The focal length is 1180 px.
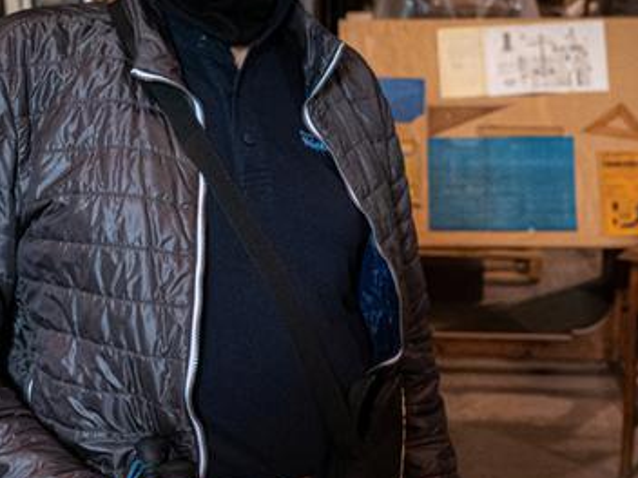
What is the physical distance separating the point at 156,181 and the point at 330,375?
1.06 feet

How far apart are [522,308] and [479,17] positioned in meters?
1.58

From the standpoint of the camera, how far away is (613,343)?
5039 mm

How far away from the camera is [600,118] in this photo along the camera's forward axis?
4575 mm

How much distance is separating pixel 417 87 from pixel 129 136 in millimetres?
3288

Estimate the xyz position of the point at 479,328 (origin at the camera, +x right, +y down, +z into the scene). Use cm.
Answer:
(73, 40, 543)

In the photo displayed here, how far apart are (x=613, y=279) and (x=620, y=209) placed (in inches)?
27.6

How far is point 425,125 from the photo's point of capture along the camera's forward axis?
461cm

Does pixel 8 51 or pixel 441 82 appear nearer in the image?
pixel 8 51

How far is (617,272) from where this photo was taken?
496cm

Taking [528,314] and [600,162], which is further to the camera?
[528,314]

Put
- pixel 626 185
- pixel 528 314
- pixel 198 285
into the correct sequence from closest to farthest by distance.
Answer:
1. pixel 198 285
2. pixel 626 185
3. pixel 528 314

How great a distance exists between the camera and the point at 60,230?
140 centimetres

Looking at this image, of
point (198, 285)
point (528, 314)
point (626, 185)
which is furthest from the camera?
point (528, 314)

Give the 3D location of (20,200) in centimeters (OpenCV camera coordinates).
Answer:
(-36, -5, 141)

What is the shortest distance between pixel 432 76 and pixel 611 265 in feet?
4.16

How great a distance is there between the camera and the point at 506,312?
5833 millimetres

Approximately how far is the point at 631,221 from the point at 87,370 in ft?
11.4

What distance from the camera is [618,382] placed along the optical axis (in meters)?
4.95

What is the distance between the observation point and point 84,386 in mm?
1415

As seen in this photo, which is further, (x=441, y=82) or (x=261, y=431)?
(x=441, y=82)

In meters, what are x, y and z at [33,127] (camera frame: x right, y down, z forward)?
(-0.35, -0.13, 1.41)

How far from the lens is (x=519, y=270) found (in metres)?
6.58
